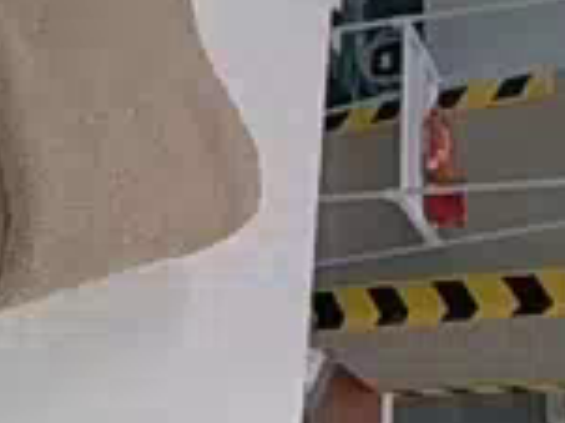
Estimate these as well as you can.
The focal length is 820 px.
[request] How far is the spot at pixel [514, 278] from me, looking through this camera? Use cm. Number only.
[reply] 213.6
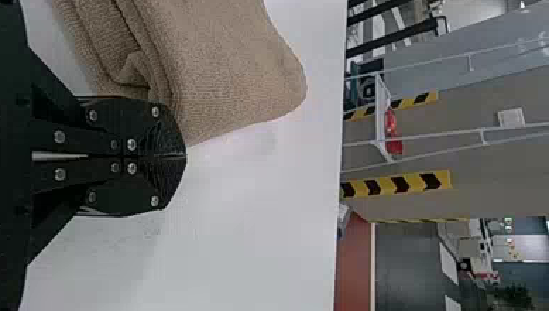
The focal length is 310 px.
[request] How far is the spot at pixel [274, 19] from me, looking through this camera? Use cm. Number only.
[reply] 41.0
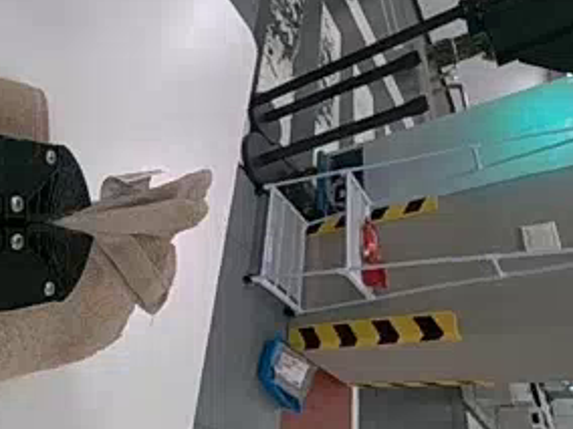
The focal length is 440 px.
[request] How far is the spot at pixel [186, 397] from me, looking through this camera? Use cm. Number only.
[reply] 43.1
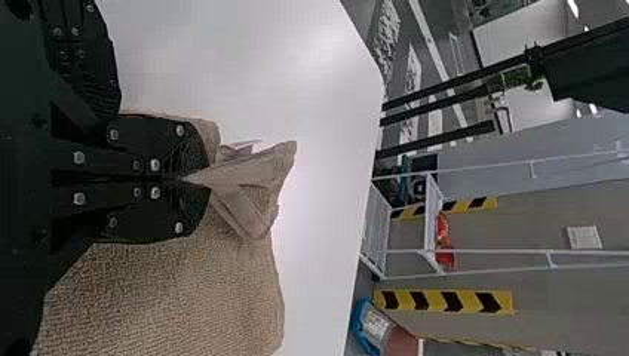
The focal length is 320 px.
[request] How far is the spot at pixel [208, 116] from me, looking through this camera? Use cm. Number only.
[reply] 30.5
